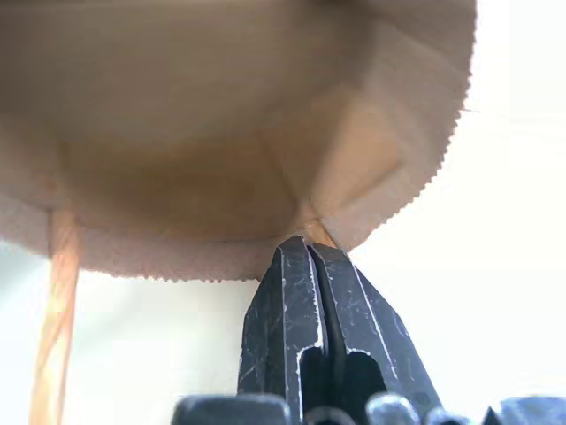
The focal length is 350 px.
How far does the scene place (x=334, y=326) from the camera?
0.062m

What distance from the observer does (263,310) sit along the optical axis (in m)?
0.069

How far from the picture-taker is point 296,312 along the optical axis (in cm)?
6.3

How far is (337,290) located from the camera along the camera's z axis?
68mm

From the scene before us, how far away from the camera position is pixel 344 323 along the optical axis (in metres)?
0.062

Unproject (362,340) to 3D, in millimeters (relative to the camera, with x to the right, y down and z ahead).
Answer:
(15, 22, 59)

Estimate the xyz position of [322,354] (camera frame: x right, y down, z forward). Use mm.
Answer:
(8, 25, 60)

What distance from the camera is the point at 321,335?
0.199 feet

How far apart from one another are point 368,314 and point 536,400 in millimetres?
28

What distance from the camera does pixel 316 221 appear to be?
11.2 cm

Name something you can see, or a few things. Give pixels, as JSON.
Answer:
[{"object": "open bag", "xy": [221, 133]}]

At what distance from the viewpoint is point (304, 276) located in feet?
0.235
